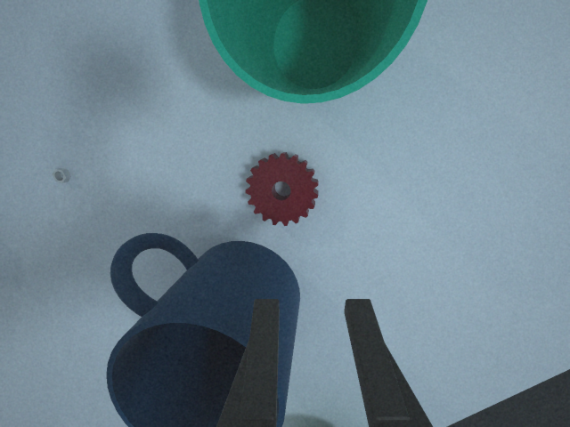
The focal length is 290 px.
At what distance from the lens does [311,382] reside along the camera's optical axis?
246 mm

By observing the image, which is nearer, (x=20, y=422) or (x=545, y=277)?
(x=545, y=277)

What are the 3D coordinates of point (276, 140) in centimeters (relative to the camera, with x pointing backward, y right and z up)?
(-19.5, -0.6, 4.8)

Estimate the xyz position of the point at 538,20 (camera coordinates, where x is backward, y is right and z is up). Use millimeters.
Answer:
(-161, 139, 105)

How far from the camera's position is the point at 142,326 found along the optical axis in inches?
5.24

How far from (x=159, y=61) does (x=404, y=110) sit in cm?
15.9

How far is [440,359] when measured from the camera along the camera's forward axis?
225 millimetres

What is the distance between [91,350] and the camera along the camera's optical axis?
26.6 cm

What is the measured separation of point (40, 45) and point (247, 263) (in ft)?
0.663

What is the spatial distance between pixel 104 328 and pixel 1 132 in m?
0.174

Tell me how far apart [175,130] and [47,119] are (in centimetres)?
9.7

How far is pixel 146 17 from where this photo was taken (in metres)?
0.185

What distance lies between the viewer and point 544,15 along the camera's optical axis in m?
0.160

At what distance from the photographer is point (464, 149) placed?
18.3 centimetres

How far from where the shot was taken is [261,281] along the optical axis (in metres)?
0.174

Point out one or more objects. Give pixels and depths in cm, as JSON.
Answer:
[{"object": "gear", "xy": [278, 202], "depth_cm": 19.2}, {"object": "nut", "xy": [58, 175], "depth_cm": 22.0}, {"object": "cup", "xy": [310, 43], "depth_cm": 17.4}, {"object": "mug", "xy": [190, 355], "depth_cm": 20.7}]

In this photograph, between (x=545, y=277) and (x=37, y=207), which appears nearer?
(x=545, y=277)

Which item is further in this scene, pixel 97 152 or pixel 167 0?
pixel 97 152
